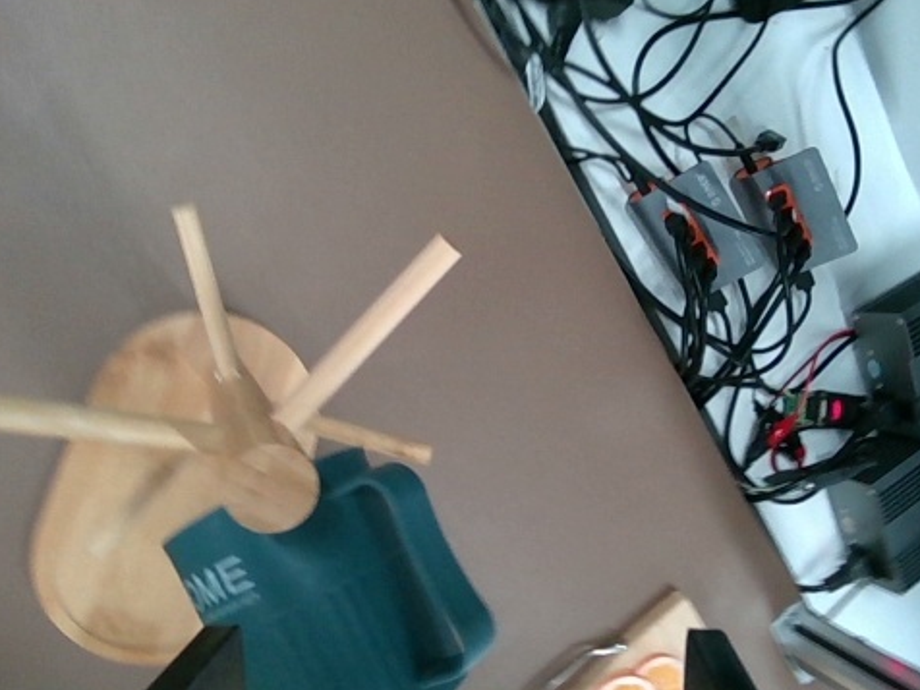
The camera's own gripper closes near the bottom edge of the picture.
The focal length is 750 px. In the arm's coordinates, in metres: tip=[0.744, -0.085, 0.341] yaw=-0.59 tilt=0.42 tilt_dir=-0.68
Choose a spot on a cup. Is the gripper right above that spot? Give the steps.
Cup: pixel (341, 621)
Going straight down, the gripper lands at: (391, 581)
Offset right in the image ≈ -0.017 m
Offset up in the image ≈ -0.008 m
Image right, in the arm's axes = (cos(yaw), sin(yaw)) = (cos(-0.59), sin(-0.59)) = (0.831, -0.556)
Image up, in the arm's axes = (-sin(yaw), cos(yaw)) = (0.556, 0.831)
Move = offset right × image right + offset up × image up = -0.017 × (0.831, -0.556) + (-0.008) × (0.556, 0.831) = (-0.019, 0.003) m
New position = tip + move = (0.744, -0.085) + (-0.019, 0.003) = (0.725, -0.082) m
Distance to move = √((-0.019)² + 0.003²) = 0.019 m
Lined up (within 0.02 m)? 0.019 < 0.02, so yes
